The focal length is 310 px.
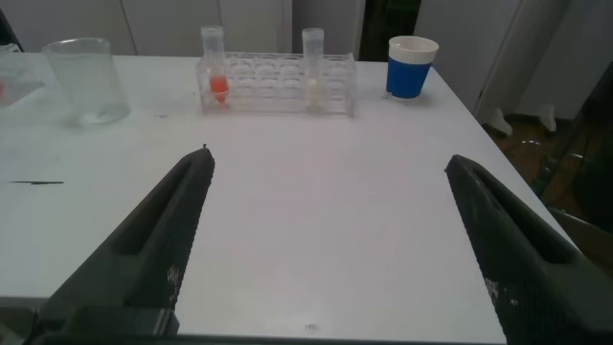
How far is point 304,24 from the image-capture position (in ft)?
4.243

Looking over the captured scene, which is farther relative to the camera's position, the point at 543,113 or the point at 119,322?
the point at 543,113

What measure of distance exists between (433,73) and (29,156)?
68.7cm

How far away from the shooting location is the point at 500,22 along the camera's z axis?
4.484 feet

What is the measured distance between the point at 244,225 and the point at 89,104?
12.18 inches

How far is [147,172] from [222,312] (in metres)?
0.213

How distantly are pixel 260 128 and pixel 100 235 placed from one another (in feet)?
0.796

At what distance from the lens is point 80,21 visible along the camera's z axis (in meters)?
1.259

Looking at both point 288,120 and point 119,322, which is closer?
point 119,322

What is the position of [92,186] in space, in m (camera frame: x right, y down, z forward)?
(-0.247, 0.012, 0.359)

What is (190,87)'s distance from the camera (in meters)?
0.560

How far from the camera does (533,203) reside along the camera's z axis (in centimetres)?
35.3

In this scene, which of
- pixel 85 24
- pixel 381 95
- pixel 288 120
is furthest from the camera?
pixel 85 24

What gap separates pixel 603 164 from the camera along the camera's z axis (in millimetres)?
1280

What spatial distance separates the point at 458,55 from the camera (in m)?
1.494

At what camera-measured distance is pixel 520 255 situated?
0.261 ft

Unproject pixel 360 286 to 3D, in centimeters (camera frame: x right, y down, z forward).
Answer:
(4.9, 9.6, 27.1)

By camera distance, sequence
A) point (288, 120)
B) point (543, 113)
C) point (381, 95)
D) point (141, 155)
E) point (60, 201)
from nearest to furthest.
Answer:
1. point (60, 201)
2. point (141, 155)
3. point (288, 120)
4. point (381, 95)
5. point (543, 113)

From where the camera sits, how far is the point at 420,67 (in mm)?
493

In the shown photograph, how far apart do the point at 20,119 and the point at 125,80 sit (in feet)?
0.577

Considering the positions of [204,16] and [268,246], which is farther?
[204,16]

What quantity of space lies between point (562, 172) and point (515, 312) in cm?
184.1

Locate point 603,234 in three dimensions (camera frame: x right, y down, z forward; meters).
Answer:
(1.152, 0.224, 1.182)
